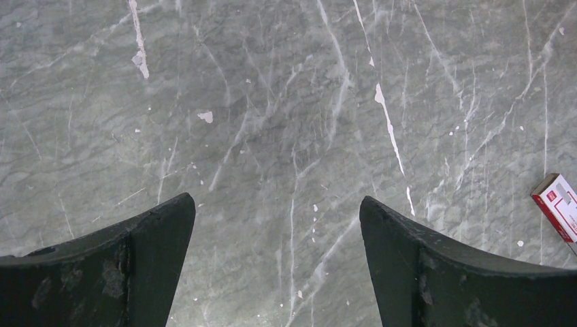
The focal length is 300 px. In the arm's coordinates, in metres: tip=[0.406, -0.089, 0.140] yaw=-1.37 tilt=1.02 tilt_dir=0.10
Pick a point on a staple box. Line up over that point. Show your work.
Staple box: at (554, 195)
Where the gripper would land: (258, 200)
Offset right in the image: about 0.324 m
Offset up in the image: about 0.009 m
Image right, in the arm's axes = (cos(yaw), sin(yaw)) = (cos(-1.37), sin(-1.37)) = (0.199, -0.980)
Image up, in the arm's axes = (-sin(yaw), cos(yaw)) = (0.980, 0.199)
Move = offset right * image right + offset up * image up = 0.324 * (0.199, -0.980) + 0.009 * (0.980, 0.199) = (0.073, -0.316) m
New position = tip + move = (0.406, -0.089) + (0.073, -0.316) = (0.479, -0.405) m
Length of the move = sqrt(0.073^2 + (-0.316)^2) = 0.324 m
Lined up to begin with (within 0.02 m)? 0.324 >= 0.02, so no
